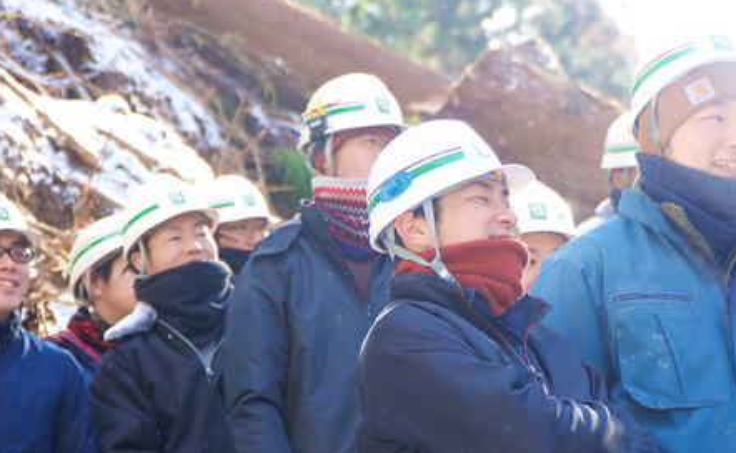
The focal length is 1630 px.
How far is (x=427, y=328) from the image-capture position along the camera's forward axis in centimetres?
377

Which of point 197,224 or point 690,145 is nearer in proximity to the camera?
point 690,145

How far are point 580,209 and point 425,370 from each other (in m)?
6.74

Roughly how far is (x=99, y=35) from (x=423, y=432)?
786 cm

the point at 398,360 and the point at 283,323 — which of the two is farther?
the point at 283,323

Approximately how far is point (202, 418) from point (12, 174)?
121 inches

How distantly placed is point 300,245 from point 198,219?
3.12 feet

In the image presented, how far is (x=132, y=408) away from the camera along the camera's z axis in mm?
5834

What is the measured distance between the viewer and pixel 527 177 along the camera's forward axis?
4.61m

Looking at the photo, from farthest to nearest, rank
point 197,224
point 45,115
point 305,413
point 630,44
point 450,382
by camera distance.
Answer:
point 630,44
point 45,115
point 197,224
point 305,413
point 450,382

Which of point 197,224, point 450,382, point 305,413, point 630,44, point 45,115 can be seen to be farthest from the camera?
point 630,44

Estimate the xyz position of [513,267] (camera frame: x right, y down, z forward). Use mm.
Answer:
(354, 99, 3952)

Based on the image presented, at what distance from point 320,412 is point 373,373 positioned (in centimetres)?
133

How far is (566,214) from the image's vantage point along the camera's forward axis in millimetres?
6730

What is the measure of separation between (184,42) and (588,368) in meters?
8.54

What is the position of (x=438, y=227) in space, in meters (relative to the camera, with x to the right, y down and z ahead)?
(0.18, 0.00, 4.08)

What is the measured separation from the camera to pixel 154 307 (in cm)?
600

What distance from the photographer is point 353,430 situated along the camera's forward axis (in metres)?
5.11

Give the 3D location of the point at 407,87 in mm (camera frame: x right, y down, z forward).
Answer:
(283, -1004, 11806)

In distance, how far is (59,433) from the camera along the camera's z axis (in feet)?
18.6

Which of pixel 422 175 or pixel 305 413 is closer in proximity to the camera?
pixel 422 175

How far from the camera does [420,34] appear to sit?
22.4 metres

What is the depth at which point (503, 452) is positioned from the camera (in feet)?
11.7
